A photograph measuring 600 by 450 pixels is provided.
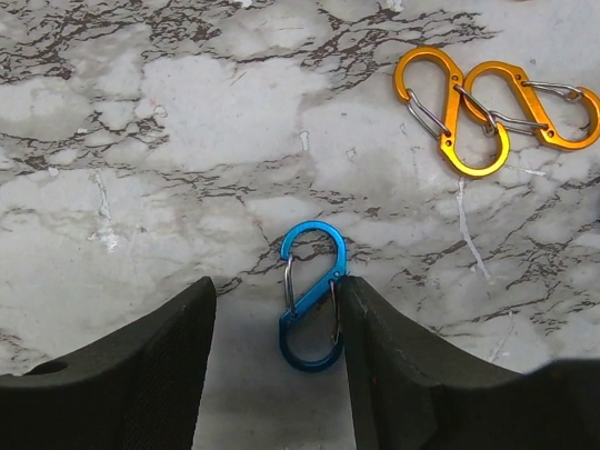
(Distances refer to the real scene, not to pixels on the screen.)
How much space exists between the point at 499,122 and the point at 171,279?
0.413 feet

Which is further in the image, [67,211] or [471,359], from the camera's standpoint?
[67,211]

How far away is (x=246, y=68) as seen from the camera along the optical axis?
156 mm

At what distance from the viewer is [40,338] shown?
5.96 inches

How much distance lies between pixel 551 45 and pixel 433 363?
139 mm

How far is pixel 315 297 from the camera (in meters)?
0.151

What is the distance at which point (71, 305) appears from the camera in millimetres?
152

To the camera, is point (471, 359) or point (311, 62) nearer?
point (471, 359)

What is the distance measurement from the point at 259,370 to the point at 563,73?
0.498 feet

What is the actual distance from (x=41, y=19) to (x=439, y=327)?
7.07 inches

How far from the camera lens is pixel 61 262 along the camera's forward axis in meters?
0.153

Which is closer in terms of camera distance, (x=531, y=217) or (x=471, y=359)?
(x=471, y=359)

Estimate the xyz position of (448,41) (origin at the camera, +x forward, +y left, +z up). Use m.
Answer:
(0.156, -0.053, 0.066)

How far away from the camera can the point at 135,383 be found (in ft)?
0.238

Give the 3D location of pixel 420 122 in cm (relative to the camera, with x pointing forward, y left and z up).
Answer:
(15.4, -4.3, 3.6)

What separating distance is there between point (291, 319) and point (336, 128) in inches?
2.71

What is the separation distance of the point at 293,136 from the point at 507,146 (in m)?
0.073

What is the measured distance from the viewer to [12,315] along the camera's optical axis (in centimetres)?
15.2

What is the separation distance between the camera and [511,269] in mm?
153

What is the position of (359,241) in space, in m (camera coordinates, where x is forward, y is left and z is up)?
(0.153, -0.021, -0.006)

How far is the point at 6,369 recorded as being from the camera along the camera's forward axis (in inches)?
5.94
